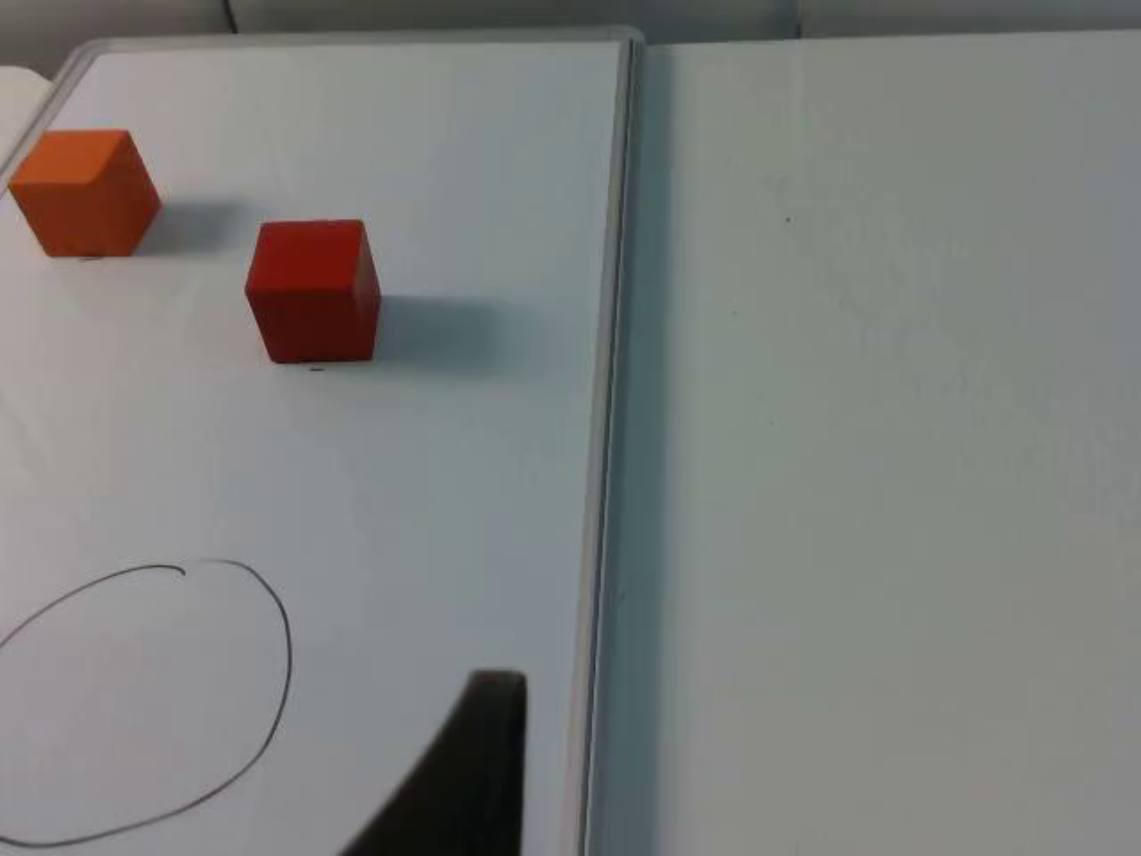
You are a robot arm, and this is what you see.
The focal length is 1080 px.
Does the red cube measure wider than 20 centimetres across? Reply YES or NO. NO.
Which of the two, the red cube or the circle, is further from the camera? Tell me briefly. The red cube is deeper.
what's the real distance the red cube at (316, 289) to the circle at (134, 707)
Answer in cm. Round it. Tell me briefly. Just about 20 centimetres.
